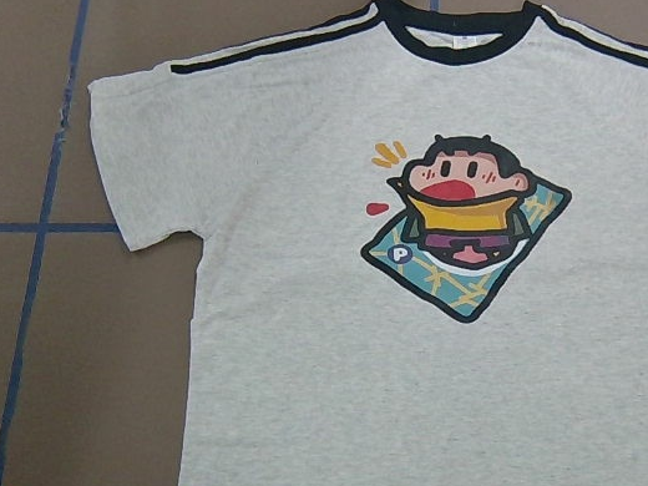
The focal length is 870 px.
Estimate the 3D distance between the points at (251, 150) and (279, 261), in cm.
13.6
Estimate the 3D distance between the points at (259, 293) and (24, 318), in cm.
23.2
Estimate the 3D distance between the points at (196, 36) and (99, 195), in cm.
21.9
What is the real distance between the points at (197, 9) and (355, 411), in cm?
51.5
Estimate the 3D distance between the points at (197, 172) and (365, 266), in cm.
20.9
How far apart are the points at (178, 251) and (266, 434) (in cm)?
21.9
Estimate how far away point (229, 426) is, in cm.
82.1
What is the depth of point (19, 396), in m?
0.826
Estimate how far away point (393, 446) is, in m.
0.817
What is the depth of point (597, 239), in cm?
89.2
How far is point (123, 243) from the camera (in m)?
0.888
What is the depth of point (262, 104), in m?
0.944
